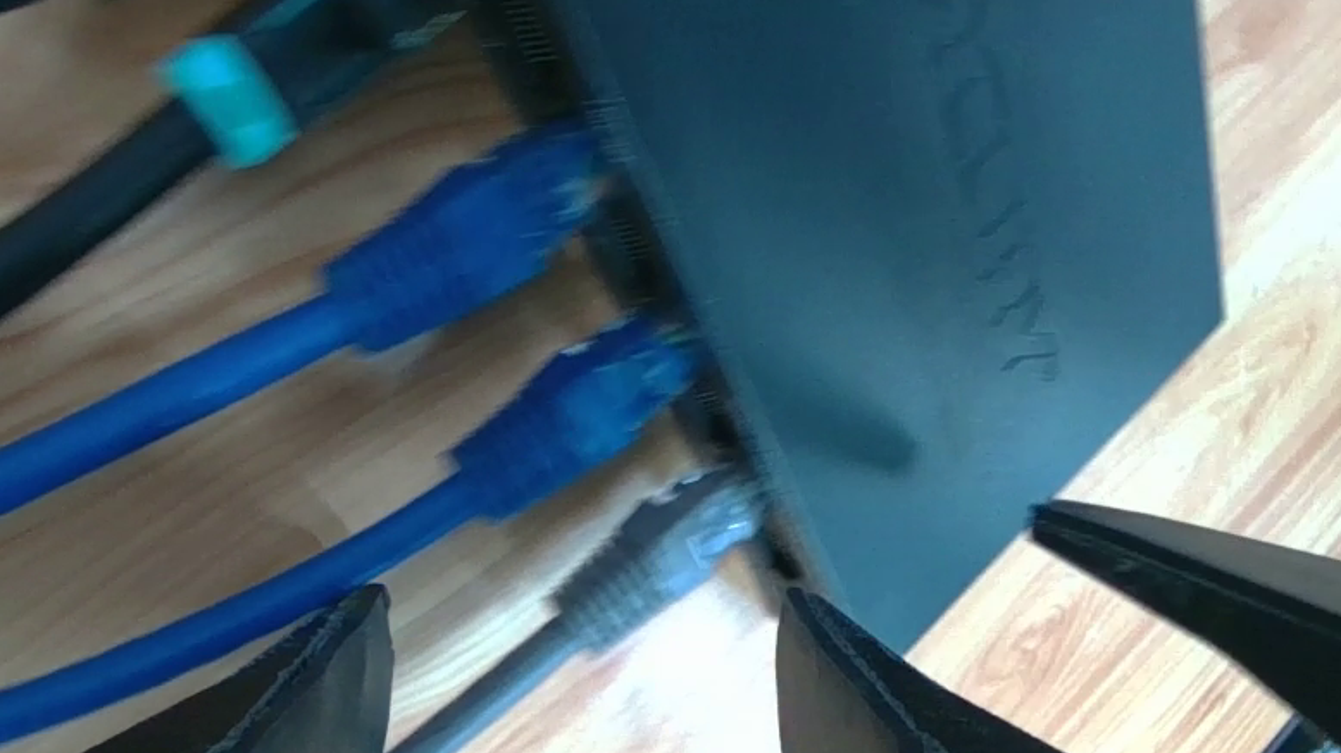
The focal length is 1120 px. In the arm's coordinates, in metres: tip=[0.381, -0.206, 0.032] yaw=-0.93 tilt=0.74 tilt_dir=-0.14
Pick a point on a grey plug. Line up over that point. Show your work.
Grey plug: at (648, 562)
Going straight down, the gripper lands at: (541, 594)
Error right in the picture ≈ 0.014 m
Error up in the picture ≈ 0.004 m
Picture right, in the arm's axes = (cos(yaw), sin(yaw)) = (cos(-0.93), sin(-0.93)) = (0.598, -0.802)
Picture up, in the arm's axes = (-sin(yaw), cos(yaw)) = (0.802, 0.598)
Move = error right × picture right + error up × picture up = 0.014 × (0.598, -0.802) + 0.004 × (0.802, 0.598) = (0.012, -0.009) m
Target = tip + move = (0.381, -0.206) + (0.012, -0.009) = (0.393, -0.215) m
Distance to move = √(0.012² + (-0.009)²) = 0.015 m
Lined up before moving (within 0.02 m)? 0.015 < 0.02, so yes
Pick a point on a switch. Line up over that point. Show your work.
Switch: at (923, 186)
Going straight down, the gripper lands at: (541, 594)
Error right in the picture ≈ 0.051 m
Error up in the picture ≈ 0.055 m
Picture right, in the arm's axes = (cos(yaw), sin(yaw)) = (cos(-0.93), sin(-0.93)) = (0.598, -0.802)
Picture up, in the arm's axes = (-sin(yaw), cos(yaw)) = (0.802, 0.598)
Move = error right × picture right + error up × picture up = 0.051 × (0.598, -0.802) + 0.055 × (0.802, 0.598) = (0.075, -0.008) m
Target = tip + move = (0.381, -0.206) + (0.075, -0.008) = (0.456, -0.214) m
Distance to move = √(0.075² + (-0.008)²) = 0.075 m
Lined up before moving (within 0.02 m)? 0.075 ≥ 0.02, so no
